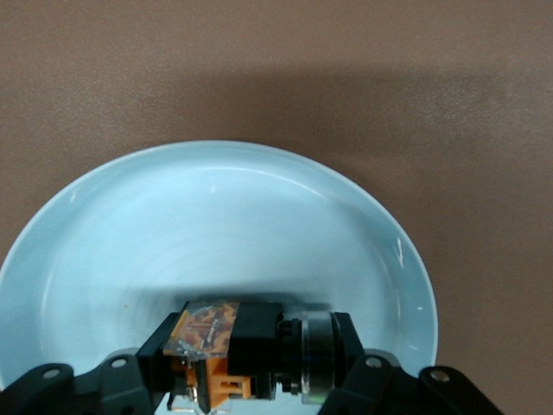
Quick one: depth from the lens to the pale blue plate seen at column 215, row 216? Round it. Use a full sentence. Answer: The camera is separated from the pale blue plate seen at column 215, row 216 by 14 centimetres.
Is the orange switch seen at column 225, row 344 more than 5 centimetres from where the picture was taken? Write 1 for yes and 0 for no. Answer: 1
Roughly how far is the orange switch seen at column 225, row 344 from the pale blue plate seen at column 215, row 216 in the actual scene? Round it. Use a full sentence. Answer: The real-world distance between the orange switch seen at column 225, row 344 and the pale blue plate seen at column 215, row 216 is approximately 5 centimetres.
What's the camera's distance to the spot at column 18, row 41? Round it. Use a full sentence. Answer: The camera sees the spot at column 18, row 41 at a depth of 12 centimetres.
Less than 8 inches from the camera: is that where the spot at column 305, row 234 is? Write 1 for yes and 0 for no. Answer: 1
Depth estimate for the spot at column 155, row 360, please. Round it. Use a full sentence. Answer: Seen from the camera, the spot at column 155, row 360 lies at a depth of 12 centimetres.
